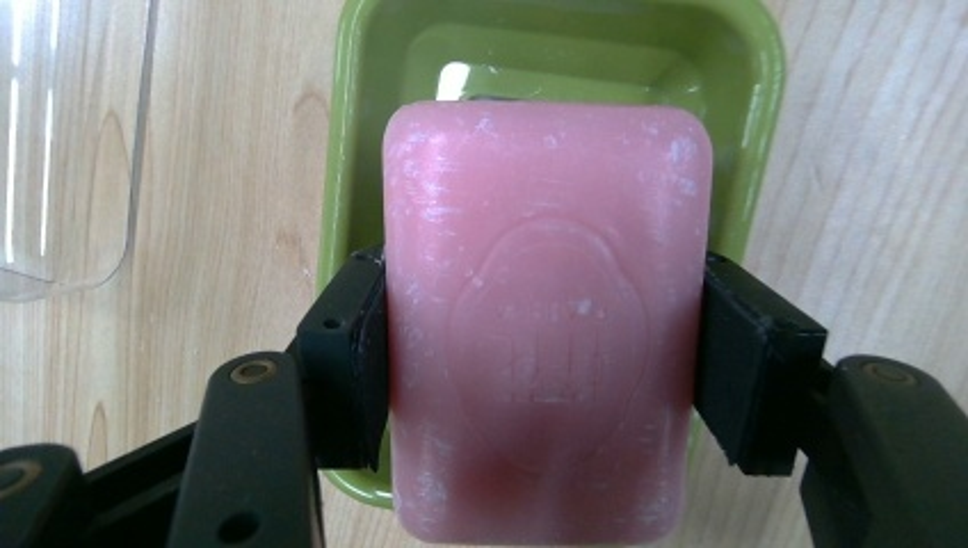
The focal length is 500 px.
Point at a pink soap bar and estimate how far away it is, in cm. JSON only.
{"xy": [546, 211], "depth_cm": 6.5}
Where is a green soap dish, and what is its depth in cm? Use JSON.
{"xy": [688, 53], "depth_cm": 10.5}
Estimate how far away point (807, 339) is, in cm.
6.3
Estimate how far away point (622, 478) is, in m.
0.074
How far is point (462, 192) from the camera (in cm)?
6.4
